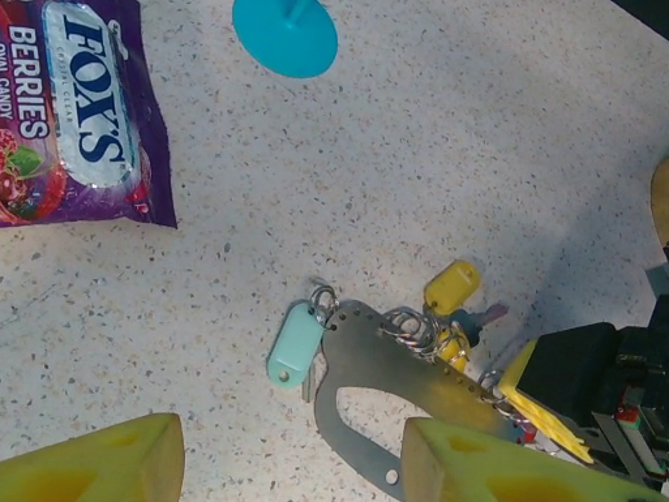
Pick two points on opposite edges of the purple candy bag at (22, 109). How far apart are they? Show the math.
True size ≈ 10.4 cm
Opposite edges: (22, 1), (22, 223)
Size in the image = 223 − 1 = 222 px
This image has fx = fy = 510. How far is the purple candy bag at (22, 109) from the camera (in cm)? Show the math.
Distance = focal length × true size ÷ size in the image = 510 × 10.4 ÷ 222 = 23.9 cm
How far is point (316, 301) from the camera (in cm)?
28.5
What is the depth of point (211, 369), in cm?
25.9
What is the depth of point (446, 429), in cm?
8.3
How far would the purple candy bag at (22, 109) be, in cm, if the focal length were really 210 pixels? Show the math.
Distance = focal length × true size ÷ size in the image = 210 × 10.4 ÷ 222 = 9.8 cm
